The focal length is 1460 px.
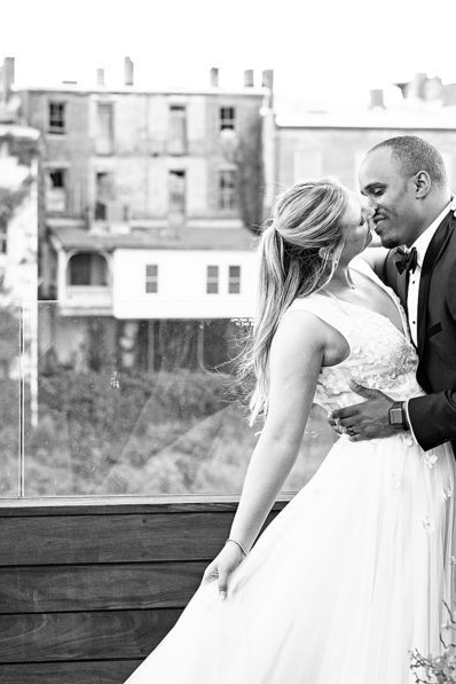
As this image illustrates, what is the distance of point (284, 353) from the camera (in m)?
2.59

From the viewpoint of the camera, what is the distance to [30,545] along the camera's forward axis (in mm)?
3014

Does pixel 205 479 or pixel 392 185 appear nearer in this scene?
pixel 392 185

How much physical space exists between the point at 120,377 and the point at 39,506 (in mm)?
335

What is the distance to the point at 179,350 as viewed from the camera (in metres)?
3.17

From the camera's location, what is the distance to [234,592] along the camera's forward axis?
267 cm

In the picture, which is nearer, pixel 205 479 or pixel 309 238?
pixel 309 238

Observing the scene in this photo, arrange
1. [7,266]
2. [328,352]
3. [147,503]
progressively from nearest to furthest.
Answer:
[328,352] < [147,503] < [7,266]

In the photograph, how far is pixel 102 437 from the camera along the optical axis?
10.3 feet

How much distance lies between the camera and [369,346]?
103 inches

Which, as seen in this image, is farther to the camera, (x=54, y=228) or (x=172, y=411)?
(x=54, y=228)

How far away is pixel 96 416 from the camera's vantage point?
314 cm

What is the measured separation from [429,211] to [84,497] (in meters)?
0.97

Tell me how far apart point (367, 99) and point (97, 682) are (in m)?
51.5

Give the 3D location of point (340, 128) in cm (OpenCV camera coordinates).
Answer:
(404, -762, 5230)

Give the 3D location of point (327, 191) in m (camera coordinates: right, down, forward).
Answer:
(0.18, -0.27, 2.60)

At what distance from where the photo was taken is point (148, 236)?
53200 millimetres

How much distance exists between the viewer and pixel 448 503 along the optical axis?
2.65 m

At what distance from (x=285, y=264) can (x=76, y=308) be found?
0.70m

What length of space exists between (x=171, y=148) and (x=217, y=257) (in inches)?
171

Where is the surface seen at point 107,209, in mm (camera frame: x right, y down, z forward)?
(-4426, -4868, 53635)

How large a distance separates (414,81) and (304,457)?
2051 inches

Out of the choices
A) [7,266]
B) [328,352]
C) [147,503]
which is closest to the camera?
[328,352]
